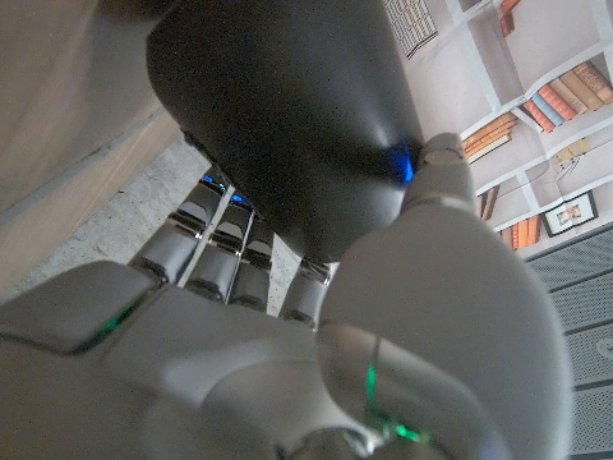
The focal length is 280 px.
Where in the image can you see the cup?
(285, 115)

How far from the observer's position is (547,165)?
2.314 ft

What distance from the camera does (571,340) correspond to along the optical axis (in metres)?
1.25

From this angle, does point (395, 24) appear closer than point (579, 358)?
Yes

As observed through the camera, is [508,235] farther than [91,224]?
Yes

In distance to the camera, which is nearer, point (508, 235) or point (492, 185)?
point (492, 185)

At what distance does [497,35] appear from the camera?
0.57 metres

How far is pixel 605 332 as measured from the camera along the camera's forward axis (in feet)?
3.91

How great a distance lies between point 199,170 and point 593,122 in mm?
877

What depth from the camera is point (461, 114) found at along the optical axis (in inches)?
25.87

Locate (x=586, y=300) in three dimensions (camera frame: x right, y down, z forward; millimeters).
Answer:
(1249, 294, 1297)

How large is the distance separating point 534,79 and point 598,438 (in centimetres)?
123.2

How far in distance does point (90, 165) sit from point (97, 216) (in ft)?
0.87

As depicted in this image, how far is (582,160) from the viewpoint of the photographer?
692 mm

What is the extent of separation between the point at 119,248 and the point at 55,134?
1.161 ft

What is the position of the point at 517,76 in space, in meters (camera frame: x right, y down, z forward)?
(0.434, -0.292, 0.608)

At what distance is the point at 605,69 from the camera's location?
1.943ft

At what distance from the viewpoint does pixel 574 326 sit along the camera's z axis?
1.27 m
